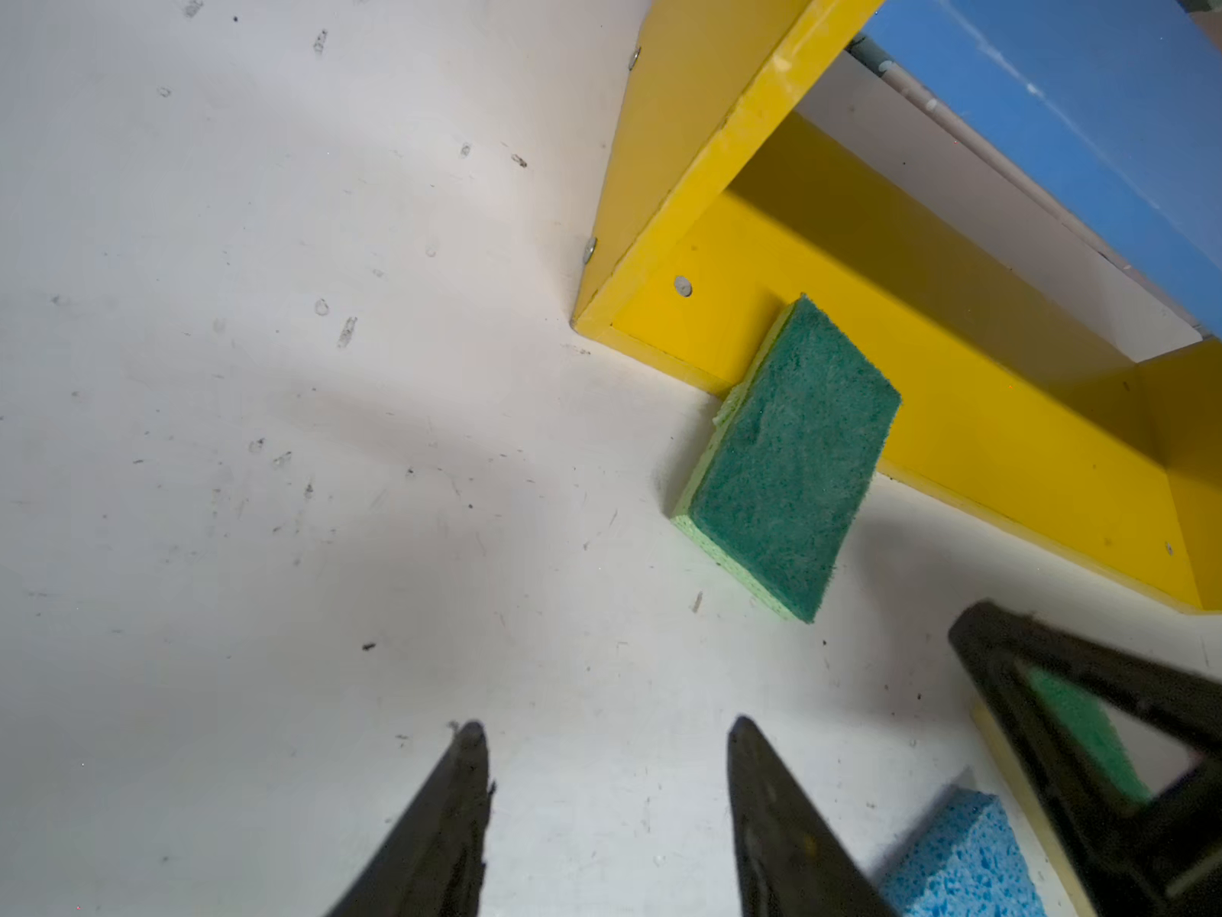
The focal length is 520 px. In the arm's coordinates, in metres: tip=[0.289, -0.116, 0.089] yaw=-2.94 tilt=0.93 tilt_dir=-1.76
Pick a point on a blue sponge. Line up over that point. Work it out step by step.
Blue sponge: at (963, 861)
Where the gripper would land: (491, 706)
Offset right in the picture ≈ 0.190 m
Offset up in the picture ≈ -0.058 m
Picture right, in the arm's axes = (cos(yaw), sin(yaw)) = (cos(-2.94), sin(-2.94)) = (-0.980, -0.200)
Picture up, in the arm's axes = (-sin(yaw), cos(yaw)) = (0.200, -0.980)
Move = offset right × picture right + offset up × picture up = 0.190 × (-0.980, -0.200) + (-0.058) × (0.200, -0.980) = (-0.198, 0.019) m
Goal = tip + move = (0.289, -0.116) + (-0.198, 0.019) = (0.091, -0.097) m
Distance to move = √((-0.198)² + 0.019²) = 0.199 m
Already lined up (within 0.02 m)? 0.199 ≥ 0.02, so no
